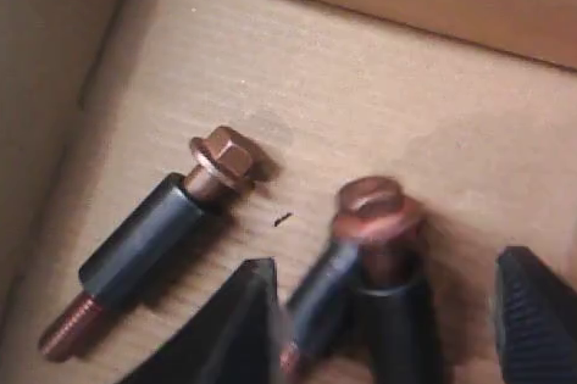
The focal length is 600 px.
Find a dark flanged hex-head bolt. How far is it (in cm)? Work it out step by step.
Pixel: (115, 273)
Opposite edges: (39, 343), (244, 138)
Span in pixels = √((244 - 39)² + (343 - 138)²) = 290 px
Real span ≈ 6.8 cm
Depth = focal length × real span / span in pixels = 600 × 6.8 / 290 = 14.1 cm
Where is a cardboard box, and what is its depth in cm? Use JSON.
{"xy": [161, 11], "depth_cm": 15.7}
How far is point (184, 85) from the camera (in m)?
0.155
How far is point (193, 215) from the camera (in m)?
0.139
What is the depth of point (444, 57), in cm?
15.3
